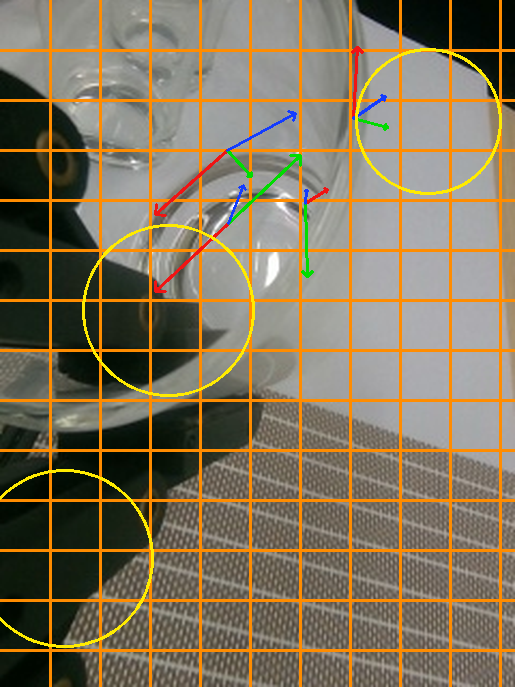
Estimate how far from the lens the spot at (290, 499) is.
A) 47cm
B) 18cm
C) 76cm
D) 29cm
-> B
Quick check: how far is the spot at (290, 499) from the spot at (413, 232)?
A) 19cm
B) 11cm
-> A
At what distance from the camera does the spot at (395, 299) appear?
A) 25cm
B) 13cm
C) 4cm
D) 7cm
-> A
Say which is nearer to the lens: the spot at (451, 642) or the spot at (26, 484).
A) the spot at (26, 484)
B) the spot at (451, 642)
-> A
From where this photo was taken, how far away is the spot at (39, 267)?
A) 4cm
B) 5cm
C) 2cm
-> B
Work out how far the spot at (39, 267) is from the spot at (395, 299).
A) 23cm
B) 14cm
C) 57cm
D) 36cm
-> A
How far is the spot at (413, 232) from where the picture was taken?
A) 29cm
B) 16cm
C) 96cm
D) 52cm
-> A
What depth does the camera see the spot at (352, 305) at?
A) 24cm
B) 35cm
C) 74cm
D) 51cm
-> A
